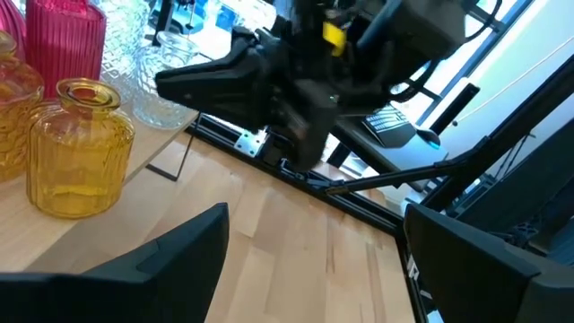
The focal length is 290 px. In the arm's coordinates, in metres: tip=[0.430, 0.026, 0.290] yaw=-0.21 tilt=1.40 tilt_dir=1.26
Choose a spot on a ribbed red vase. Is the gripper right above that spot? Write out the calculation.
Ribbed red vase: pixel (65, 21)
Spot straight below the gripper: below the image
Offset right in the image ≈ -0.187 m
Offset up in the image ≈ 0.163 m
Image right, in the arm's axes = (cos(yaw), sin(yaw)) = (cos(-0.21), sin(-0.21)) = (0.978, -0.208)
Image up, in the arm's axes = (-sin(yaw), cos(yaw)) = (0.208, 0.978)
Move = offset right * image right + offset up * image up = -0.187 * (0.978, -0.208) + 0.163 * (0.208, 0.978) = (-0.149, 0.198) m
Target = tip + move = (0.430, 0.026) + (-0.149, 0.198) = (0.281, 0.224) m
Length of the move = sqrt((-0.149)^2 + 0.198^2) = 0.248 m
Lined up (within 0.02 m)? 0.248 >= 0.02, so no
